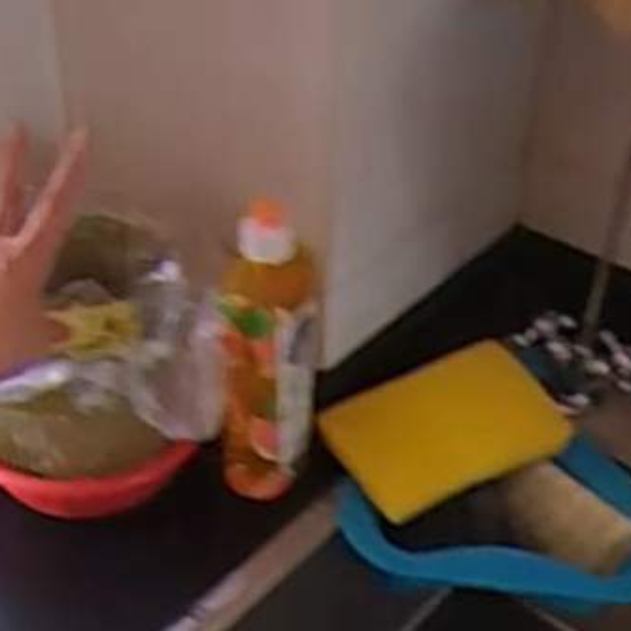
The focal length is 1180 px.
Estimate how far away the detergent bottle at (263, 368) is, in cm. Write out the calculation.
Edge pixels: (268, 199), (268, 500)
Actual size ≈ 20.1 cm
Apparent size = 500 − 199 = 301 px
Distance from the camera = focal length × actual size / apparent size = 1180 × 20.1 / 301 = 78.8 cm
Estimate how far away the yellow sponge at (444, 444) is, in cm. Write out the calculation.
Edge pixels: (347, 473), (543, 386)
Actual size ≈ 15.0 cm
Apparent size = √((543 − 347)² + (473 − 386)²) = 214 px
Distance from the camera = focal length × actual size / apparent size = 1180 × 15.0 / 214 = 82.7 cm
